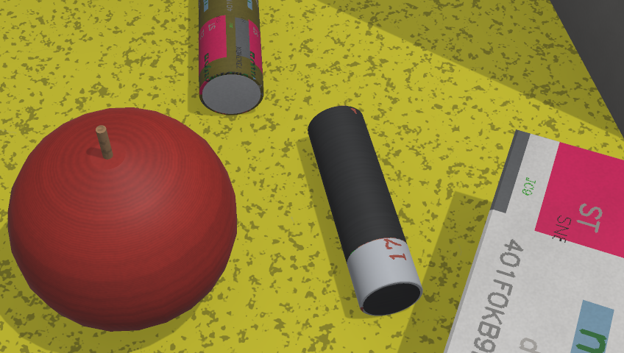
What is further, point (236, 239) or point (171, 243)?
point (236, 239)

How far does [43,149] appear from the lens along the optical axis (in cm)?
24.0

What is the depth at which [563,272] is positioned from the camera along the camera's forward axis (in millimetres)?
234

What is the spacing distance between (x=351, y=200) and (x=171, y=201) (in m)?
0.062

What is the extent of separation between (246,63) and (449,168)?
7.3 cm

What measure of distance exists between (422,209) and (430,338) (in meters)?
0.044

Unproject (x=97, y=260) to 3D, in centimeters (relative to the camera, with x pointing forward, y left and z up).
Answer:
(22.6, 5.1, -2.0)

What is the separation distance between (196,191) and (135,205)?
0.017 metres

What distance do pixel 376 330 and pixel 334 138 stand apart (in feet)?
0.194

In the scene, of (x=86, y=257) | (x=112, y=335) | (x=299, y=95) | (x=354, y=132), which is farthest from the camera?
(x=299, y=95)

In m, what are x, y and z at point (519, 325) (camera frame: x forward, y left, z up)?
(0.225, -0.050, -0.036)

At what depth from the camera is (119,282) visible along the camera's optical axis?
22.9cm

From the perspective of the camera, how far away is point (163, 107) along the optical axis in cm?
31.5

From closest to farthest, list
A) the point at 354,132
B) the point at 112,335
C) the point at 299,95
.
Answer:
the point at 112,335
the point at 354,132
the point at 299,95

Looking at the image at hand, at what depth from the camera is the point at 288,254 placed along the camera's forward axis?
281 millimetres

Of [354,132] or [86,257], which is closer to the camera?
[86,257]

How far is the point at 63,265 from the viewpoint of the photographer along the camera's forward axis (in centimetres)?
22.8

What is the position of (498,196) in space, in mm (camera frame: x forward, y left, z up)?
(248, -49, -5)

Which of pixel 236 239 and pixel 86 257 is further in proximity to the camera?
pixel 236 239

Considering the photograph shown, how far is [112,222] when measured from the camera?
0.226 meters

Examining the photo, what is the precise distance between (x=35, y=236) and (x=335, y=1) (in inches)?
6.28

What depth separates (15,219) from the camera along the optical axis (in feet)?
0.777

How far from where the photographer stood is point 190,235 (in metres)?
0.233
